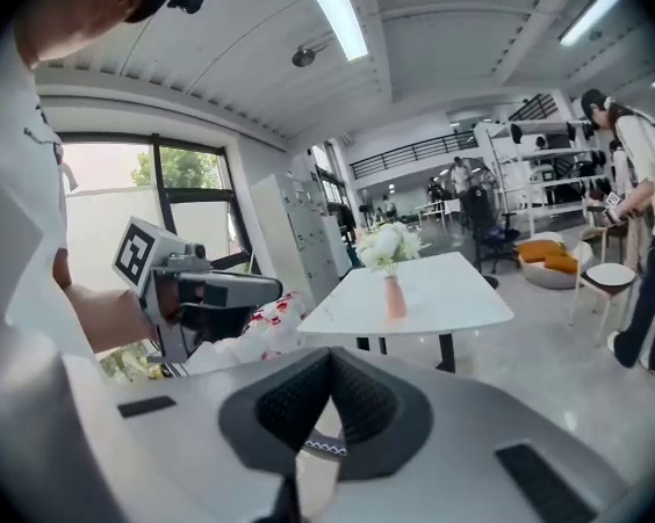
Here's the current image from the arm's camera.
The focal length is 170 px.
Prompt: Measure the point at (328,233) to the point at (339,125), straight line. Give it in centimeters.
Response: 179.0

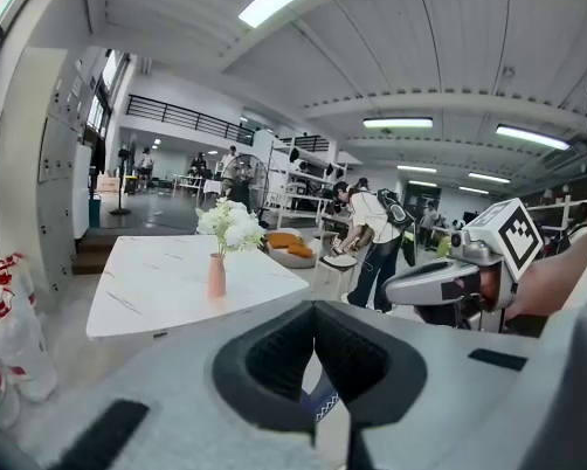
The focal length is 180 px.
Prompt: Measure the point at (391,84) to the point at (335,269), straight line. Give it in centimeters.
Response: 267.3

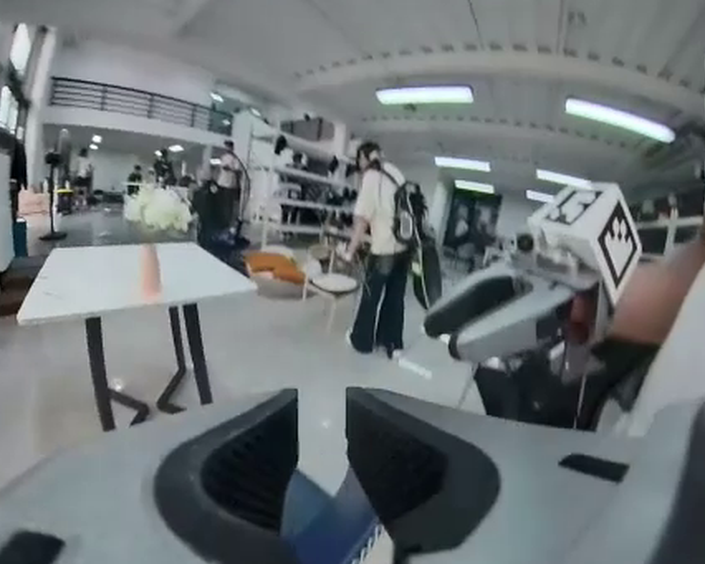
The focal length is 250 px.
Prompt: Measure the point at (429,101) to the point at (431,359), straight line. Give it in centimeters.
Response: 356.6

